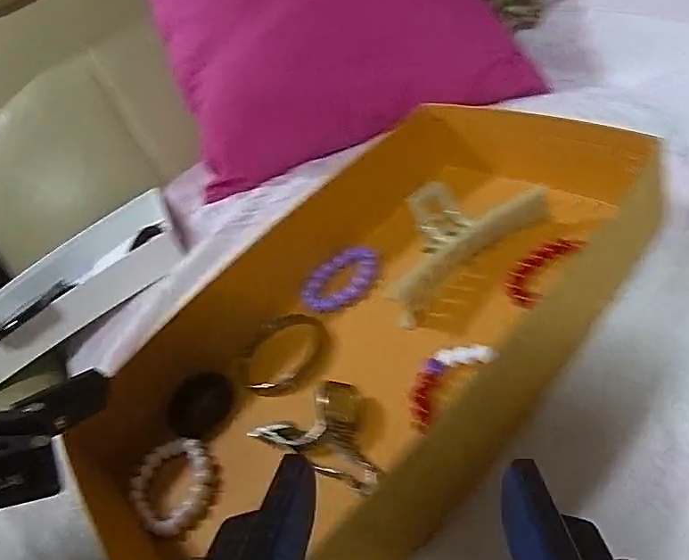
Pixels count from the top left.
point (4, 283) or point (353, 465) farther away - point (4, 283)
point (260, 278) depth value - 36.9 centimeters
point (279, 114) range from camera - 53.7 centimeters
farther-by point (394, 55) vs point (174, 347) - 18.9 centimeters
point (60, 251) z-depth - 58.1 centimeters
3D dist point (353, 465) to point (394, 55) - 42.1 centimeters
